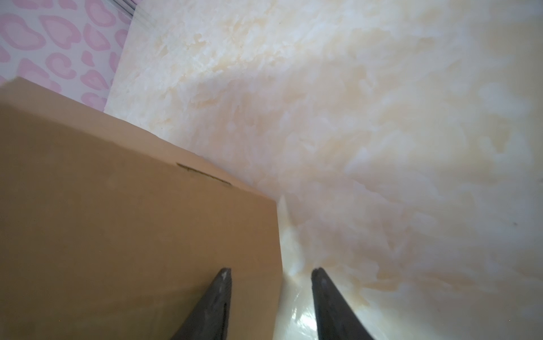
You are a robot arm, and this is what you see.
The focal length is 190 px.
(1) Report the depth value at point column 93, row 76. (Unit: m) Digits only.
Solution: 0.567
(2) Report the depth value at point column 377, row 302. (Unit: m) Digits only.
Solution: 0.128
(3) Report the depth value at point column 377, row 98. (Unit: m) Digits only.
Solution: 0.155
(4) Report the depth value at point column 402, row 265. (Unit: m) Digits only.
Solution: 0.125
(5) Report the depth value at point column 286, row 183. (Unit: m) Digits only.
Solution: 0.183
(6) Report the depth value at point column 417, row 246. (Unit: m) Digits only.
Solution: 0.124
